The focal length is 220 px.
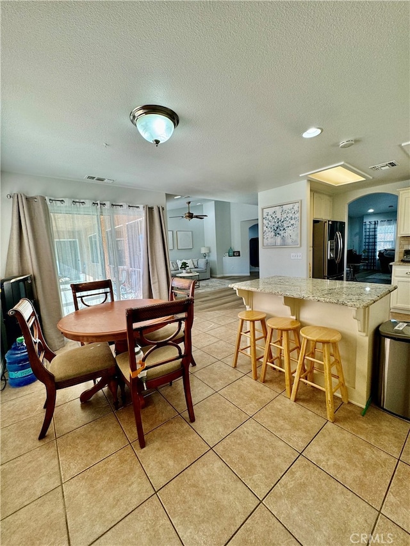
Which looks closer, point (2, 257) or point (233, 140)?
point (233, 140)

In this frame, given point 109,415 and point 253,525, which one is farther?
point 109,415

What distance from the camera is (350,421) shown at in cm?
163

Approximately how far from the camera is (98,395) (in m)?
2.09

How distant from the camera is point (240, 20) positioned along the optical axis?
107 cm

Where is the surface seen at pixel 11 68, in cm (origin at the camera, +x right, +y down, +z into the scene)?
(-111, -118, 126)

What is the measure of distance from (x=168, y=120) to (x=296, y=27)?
1.00 m

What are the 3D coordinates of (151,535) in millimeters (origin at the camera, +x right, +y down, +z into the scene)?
(-250, 1229, 1028)

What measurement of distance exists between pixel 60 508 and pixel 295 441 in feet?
4.63

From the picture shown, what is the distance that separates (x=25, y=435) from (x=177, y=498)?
4.18ft

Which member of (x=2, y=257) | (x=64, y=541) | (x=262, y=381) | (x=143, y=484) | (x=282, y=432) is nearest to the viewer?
(x=64, y=541)

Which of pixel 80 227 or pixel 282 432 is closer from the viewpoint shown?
pixel 282 432

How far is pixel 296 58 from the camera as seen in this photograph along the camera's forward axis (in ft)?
4.23

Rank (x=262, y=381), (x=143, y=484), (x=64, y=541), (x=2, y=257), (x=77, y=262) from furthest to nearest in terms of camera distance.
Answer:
1. (x=77, y=262)
2. (x=2, y=257)
3. (x=262, y=381)
4. (x=143, y=484)
5. (x=64, y=541)

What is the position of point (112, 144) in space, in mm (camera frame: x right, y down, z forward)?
(-956, -1324, 2270)

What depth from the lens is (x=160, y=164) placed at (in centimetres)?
290

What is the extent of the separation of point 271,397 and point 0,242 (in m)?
3.66

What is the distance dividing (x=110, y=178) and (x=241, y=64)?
2729 mm

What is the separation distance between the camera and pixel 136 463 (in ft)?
4.56

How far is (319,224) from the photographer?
13.9 feet

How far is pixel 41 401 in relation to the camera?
2.04 metres

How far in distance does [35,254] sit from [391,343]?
13.3 feet

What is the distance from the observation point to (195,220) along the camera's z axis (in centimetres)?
970
